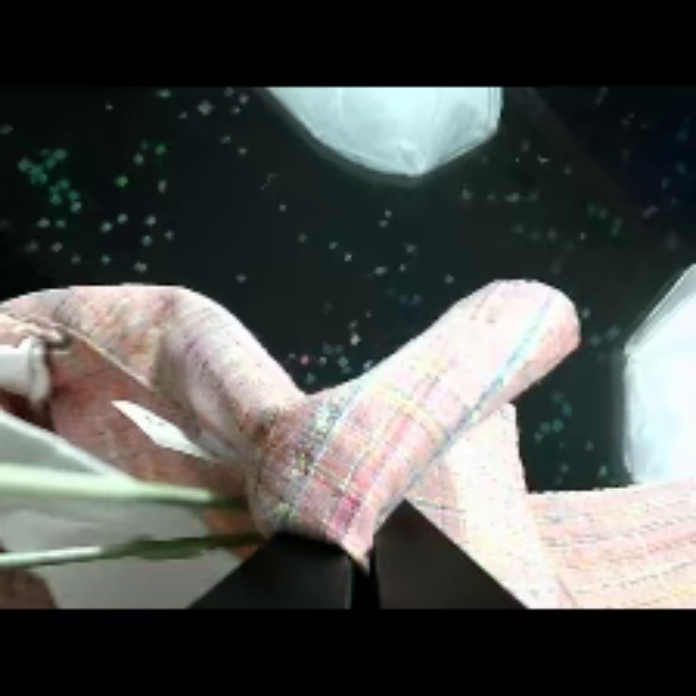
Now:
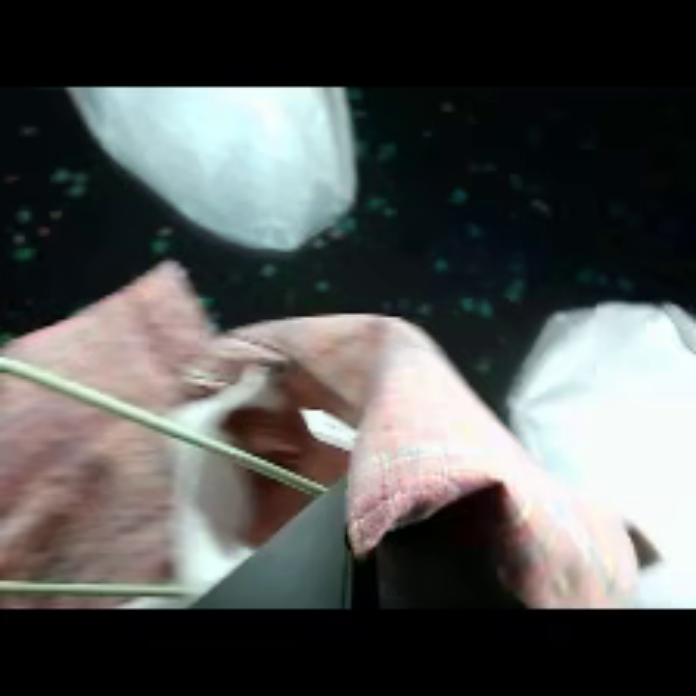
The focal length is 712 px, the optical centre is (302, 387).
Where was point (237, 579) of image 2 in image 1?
on the gripper
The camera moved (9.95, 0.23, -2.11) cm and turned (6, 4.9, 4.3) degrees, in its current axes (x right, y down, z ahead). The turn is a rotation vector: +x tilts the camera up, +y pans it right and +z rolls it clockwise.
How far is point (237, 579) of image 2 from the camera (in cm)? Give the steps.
In image 1: it moves with the camera, so can't triangulate
Estimated depth ≈ 11.2 cm
